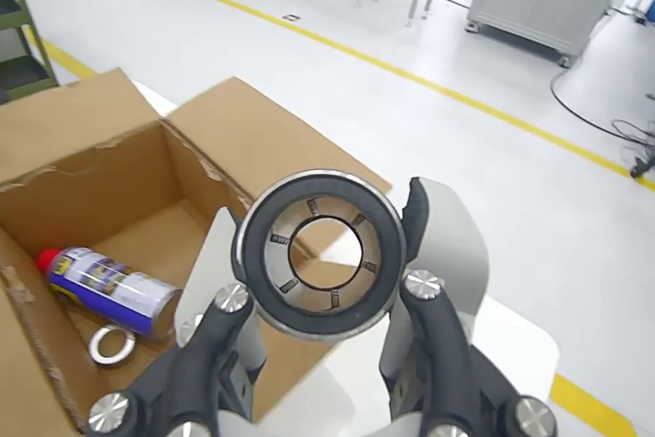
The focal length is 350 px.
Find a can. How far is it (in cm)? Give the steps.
Pixel: (90, 279)
Endpoints: (96, 312), (118, 262)
Apparent size = sqrt((118 - 96)^2 + (312 - 262)^2) = 55 px
True size ≈ 6.1 cm
Distance from the camera = focal length * true size / apparent size = 350 * 6.1 / 55 = 38.8 cm
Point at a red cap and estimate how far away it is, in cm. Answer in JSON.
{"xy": [48, 255], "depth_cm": 44.6}
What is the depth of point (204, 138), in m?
0.439
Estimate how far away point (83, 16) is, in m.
2.440
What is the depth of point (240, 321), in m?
0.087
